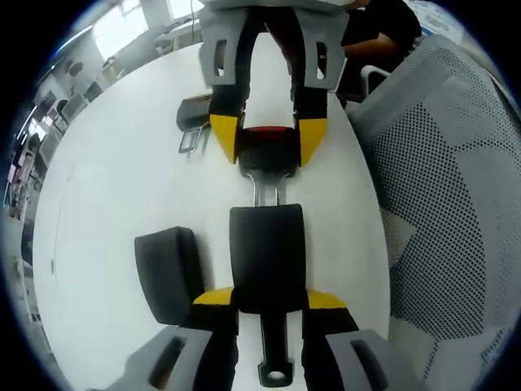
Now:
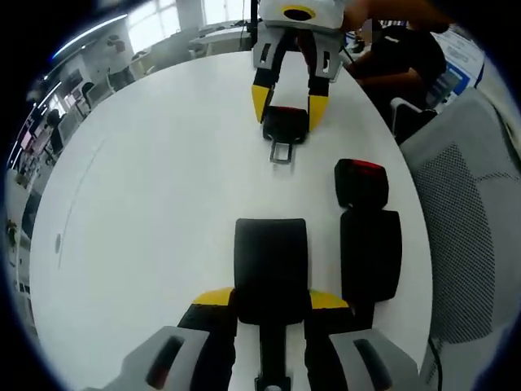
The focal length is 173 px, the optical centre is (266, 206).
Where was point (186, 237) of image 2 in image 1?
[121, 245]
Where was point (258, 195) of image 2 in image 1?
[167, 200]
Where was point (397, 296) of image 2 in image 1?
hidden
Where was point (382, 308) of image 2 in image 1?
hidden
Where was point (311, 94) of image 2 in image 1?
moved
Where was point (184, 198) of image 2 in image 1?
[118, 211]
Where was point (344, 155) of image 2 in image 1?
hidden
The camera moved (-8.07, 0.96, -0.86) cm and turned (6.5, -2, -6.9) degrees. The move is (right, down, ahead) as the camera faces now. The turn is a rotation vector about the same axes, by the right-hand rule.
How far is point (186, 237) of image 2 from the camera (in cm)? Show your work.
Same point in image 1: (121, 245)
Lens distortion: too large to triangulate
Estimated depth ≈ 13.8 cm
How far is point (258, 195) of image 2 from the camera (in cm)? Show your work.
Same point in image 1: (167, 200)
Lens distortion: too large to triangulate
Estimated depth ≈ 15.6 cm
